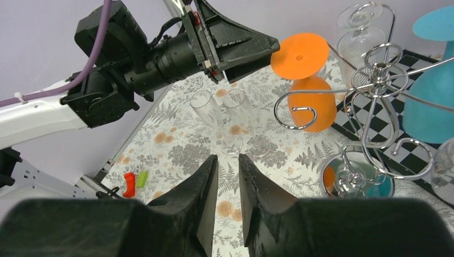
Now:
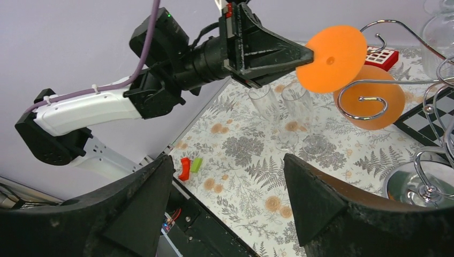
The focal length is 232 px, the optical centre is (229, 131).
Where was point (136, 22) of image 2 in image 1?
[54, 26]
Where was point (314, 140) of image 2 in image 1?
[257, 141]
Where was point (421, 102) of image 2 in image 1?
[342, 100]
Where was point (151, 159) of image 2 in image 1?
[89, 179]
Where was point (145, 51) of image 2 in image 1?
moved
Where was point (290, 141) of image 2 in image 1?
[235, 144]
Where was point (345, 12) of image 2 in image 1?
[274, 18]
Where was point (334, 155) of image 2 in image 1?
[276, 154]
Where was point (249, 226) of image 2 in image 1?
hidden
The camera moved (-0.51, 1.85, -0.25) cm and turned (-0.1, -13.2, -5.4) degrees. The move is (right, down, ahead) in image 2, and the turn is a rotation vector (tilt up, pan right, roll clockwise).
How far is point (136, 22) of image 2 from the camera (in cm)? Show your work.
Match in image 1: (54, 26)
Lens distortion: small
With the camera's turn undone = (54, 26) rotated by (0.1, 13.2, 5.4) degrees = (135, 27)
Parallax in y = 27 - 22 = 5 px, too small to triangulate
Depth ~ 76.6 cm
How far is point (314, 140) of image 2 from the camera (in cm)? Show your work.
Match in image 1: (257, 141)
Lens distortion: small
With the camera's turn undone = (257, 141) rotated by (0.1, 13.2, 5.4) degrees = (313, 147)
Parallax in y = 147 - 140 = 7 px, too small to triangulate
Depth ~ 62.7 cm
